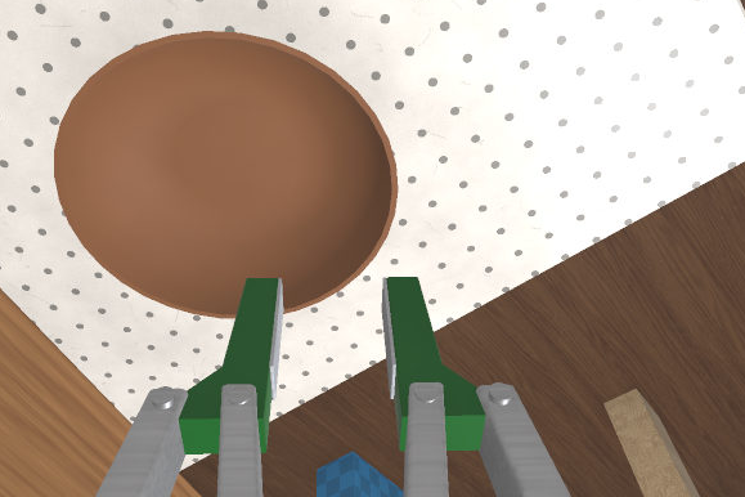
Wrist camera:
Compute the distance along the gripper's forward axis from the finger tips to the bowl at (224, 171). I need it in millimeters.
170
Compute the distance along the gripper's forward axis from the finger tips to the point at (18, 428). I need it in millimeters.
176
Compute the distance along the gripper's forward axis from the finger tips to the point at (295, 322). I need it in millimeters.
176
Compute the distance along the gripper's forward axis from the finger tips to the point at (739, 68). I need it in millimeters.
174
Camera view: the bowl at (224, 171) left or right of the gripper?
left
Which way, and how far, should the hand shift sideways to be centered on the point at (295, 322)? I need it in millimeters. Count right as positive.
-25
